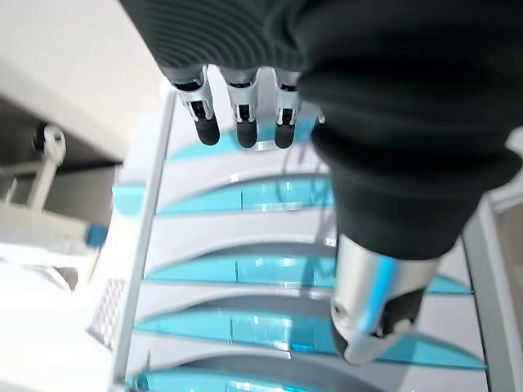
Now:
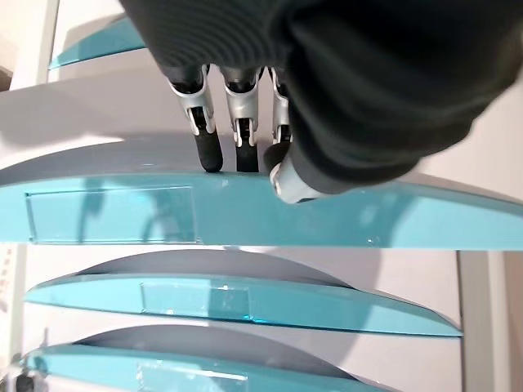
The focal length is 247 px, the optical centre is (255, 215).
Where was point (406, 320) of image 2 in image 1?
[454, 355]
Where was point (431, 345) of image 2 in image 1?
[474, 374]
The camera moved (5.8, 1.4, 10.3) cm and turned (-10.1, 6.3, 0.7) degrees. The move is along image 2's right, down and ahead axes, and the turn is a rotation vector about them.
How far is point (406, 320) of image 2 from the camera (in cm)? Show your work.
Match in image 1: (454, 355)
Lens distortion: small
Corrected for the turn = (454, 355) rotated by (10.1, -6.3, -0.7) degrees = (402, 293)
Disparity in y = 293 - 320 = -27 px
Pixels from centre = 293 - 215 = 78 px
Depth = (focal length · move down - pixels from centre · move ahead) / disparity = (247 · 1.4 - 78 · 10.3) / (-27) = (345.8 - 803.4) / (-27) = -457.6 / (-27) = 16.9 cm
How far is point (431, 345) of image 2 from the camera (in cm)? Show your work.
Match in image 1: (474, 374)
Lens distortion: small
Corrected for the turn = (474, 374) rotated by (10.1, -6.3, -0.7) degrees = (416, 307)
Disparity in y = 307 - 345 = -38 px
Pixels from centre = 307 - 215 = 92 px
Depth = (focal length · move down - pixels from centre · move ahead) / disparity = (247 · 1.4 - 92 · 10.3) / (-38) = (345.8 - 947.6) / (-38) = -601.8 / (-38) = 15.8 cm
